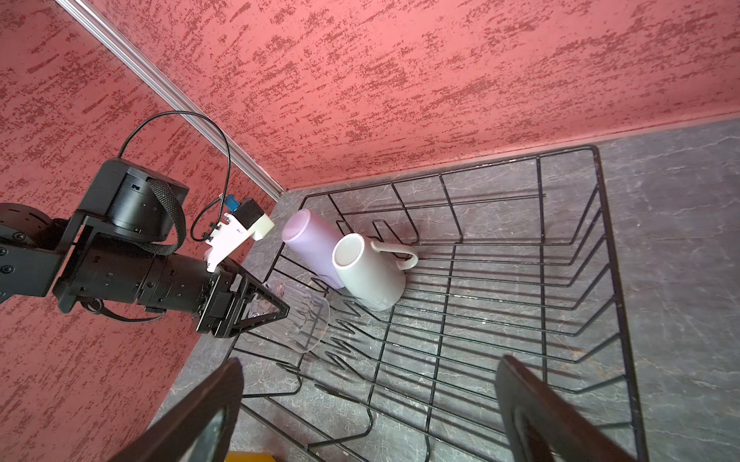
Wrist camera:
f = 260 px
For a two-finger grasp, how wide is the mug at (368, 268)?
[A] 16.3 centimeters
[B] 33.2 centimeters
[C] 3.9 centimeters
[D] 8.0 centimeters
D
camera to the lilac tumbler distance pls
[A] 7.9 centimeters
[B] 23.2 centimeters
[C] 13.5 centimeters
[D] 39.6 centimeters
D
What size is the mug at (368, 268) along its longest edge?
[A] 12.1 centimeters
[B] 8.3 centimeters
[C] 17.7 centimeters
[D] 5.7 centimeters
A
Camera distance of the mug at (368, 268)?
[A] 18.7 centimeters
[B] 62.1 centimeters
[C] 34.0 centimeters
C
